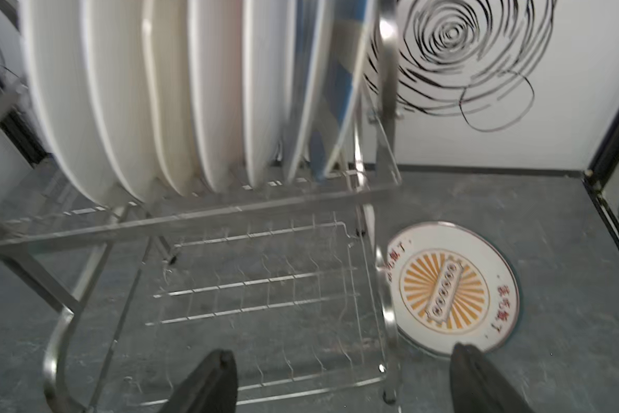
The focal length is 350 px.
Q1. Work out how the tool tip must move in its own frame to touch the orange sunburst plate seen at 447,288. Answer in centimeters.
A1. Right: 15.2 centimeters / down: 28.4 centimeters / forward: 30.4 centimeters

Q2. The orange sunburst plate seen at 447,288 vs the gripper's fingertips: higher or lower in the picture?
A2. Higher

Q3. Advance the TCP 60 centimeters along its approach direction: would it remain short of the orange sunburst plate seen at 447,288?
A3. No

